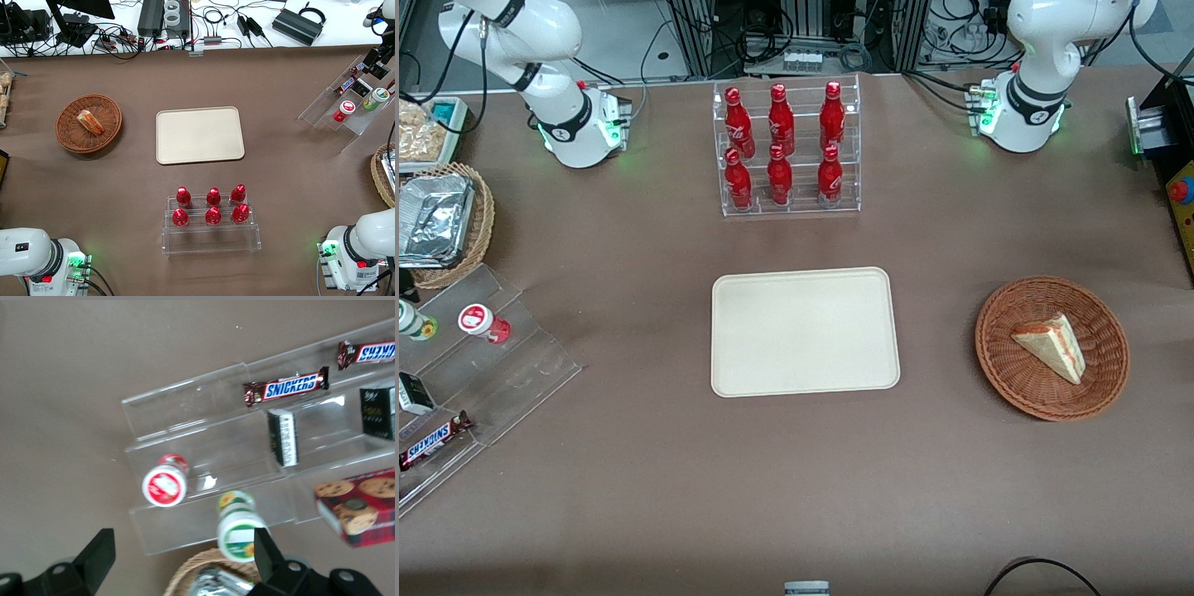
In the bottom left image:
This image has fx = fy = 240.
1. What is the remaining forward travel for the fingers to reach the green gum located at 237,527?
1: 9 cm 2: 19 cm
1
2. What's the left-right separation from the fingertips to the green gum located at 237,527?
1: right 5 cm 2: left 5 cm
1
